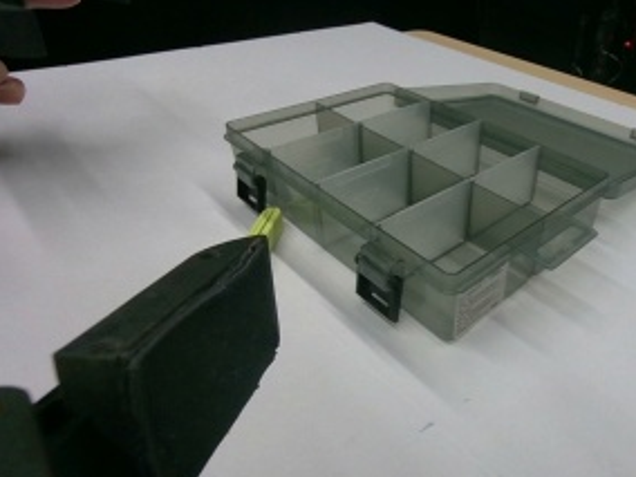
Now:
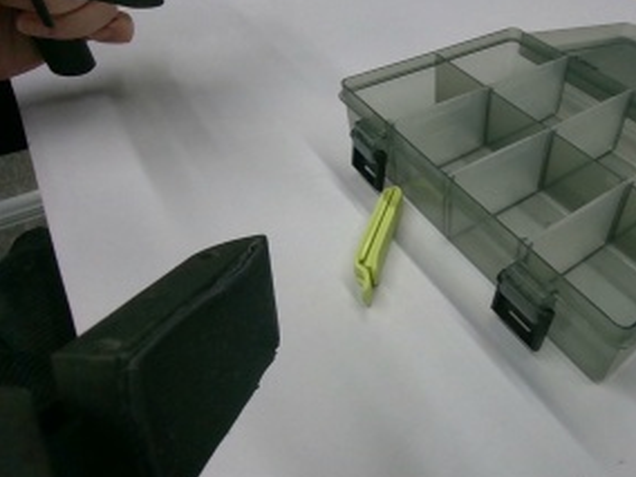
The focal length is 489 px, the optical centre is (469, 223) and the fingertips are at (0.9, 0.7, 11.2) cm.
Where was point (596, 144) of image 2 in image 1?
[458, 165]
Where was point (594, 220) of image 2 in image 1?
[443, 213]
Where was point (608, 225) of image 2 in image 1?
[460, 221]
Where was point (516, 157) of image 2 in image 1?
[379, 172]
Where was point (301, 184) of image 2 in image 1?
[186, 217]
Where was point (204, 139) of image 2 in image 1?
[91, 187]
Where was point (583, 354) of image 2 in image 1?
[433, 319]
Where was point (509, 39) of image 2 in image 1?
[384, 92]
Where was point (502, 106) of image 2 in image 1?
[373, 138]
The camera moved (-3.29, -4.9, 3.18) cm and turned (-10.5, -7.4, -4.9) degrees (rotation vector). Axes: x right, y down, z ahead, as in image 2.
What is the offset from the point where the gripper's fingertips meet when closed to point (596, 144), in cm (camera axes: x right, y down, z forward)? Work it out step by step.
Same point in image 1: (458, 165)
Lens distortion: small
Corrected for the turn = (458, 165) rotated by (10.5, 7.4, 4.9) degrees = (532, 72)
Parallax in y = 72 − 144 = -72 px
Pixels from centre = 72 − 223 = -151 px
Depth = (focal length × move down − pixels from centre × move ahead) ÷ parallax = (489 × (-4.9) − (-151) × 3.18) ÷ (-72) = (-2396.1 − (-480.18)) ÷ (-72) = -1915.92 ÷ (-72) = 26.6 cm
Right of the camera = (x − centre x) × depth ÷ focal length = (596 − 469) × 26.6 ÷ 489 = 6.9 cm
Down from the camera = (y − centre y) × depth ÷ focal length = (144 − 223) × 26.6 ÷ 489 = -4.3 cm
From the fingertips = (right, down, depth) − fingertips = (6.9, -4.3, 26.6) − (0.9, 0.7, 11.2) = (6.0, -5.0, 15.4) cm
Between the fingers? no
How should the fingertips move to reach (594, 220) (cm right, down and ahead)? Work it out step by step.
Same point in image 1: (443, 213)
Lens distortion: small
Corrected for the turn = (443, 213) rotated by (10.5, 7.4, 4.9) degrees = (511, 122)
Parallax in y = 122 − 220 = -98 px
Pixels from centre = 122 − 223 = -101 px
Depth = (focal length × move down − pixels from centre × move ahead) ÷ parallax = (489 × (-4.9) − (-101) × 3.18) ÷ (-98) = (-2396.1 − (-321.18)) ÷ (-98) = -2074.92 ÷ (-98) = 21.2 cm
Right of the camera = (x − centre x) × depth ÷ focal length = (594 − 469) × 21.2 ÷ 489 = 5.4 cm
Down from the camera = (y − centre y) × depth ÷ focal length = (220 − 223) × 21.2 ÷ 489 = -0.1 cm
From the fingertips = (right, down, depth) − fingertips = (5.4, -0.1, 21.2) − (0.9, 0.7, 11.2) = (4.5, -0.8, 10.0) cm
Between the fingers? no
